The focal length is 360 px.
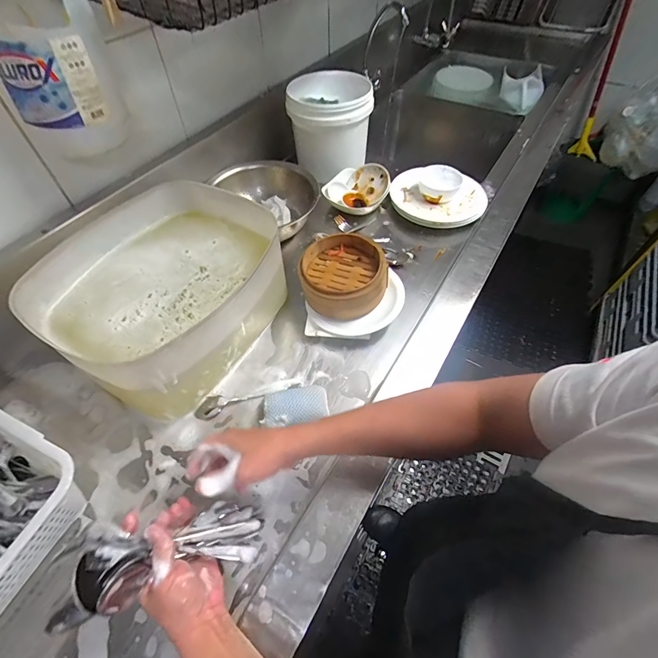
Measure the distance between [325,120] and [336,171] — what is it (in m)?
0.166

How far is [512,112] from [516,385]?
1.342 metres

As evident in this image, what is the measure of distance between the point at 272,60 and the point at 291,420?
40.92 inches

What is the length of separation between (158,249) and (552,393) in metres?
0.658

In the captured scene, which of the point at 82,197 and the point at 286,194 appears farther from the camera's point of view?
the point at 286,194

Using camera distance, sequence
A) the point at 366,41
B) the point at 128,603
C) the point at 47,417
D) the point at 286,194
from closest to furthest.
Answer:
the point at 128,603, the point at 47,417, the point at 286,194, the point at 366,41

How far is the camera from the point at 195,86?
79.8 centimetres

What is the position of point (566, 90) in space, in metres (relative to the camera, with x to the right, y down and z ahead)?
(1.311, -1.317, 2.018)

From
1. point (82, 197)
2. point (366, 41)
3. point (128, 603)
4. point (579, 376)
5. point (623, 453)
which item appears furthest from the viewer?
point (366, 41)

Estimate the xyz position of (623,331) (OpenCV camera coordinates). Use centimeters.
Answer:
(116.4, 0.9, 144.0)

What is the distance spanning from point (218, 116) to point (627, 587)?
104.8 cm

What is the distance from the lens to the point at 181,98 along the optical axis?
781mm

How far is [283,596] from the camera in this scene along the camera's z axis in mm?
447

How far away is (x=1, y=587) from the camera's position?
42.2 cm

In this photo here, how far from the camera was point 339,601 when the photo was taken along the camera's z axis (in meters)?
1.117

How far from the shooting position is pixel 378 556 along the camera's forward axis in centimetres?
119.1

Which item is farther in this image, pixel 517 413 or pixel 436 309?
pixel 436 309

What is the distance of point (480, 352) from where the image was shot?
5.425 ft

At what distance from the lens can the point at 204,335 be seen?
1.684 feet

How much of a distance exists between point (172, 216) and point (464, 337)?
1.348m

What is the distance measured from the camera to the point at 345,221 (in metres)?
0.884

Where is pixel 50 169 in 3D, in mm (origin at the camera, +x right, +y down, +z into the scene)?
(-485, -278, 635)

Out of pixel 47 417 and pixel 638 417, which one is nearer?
pixel 638 417
